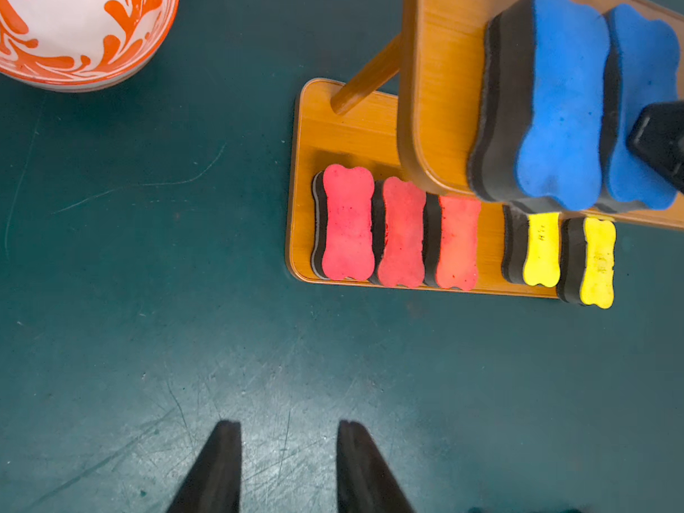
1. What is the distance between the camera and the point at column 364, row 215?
It's about 0.25 m away.
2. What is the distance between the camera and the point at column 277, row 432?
It's about 0.26 m away.
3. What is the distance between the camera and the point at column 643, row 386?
It's about 0.42 m away.
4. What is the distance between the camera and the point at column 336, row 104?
It's about 0.26 m away.
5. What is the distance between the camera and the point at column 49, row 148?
It's about 0.19 m away.
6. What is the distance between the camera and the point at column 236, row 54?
It's about 0.24 m away.
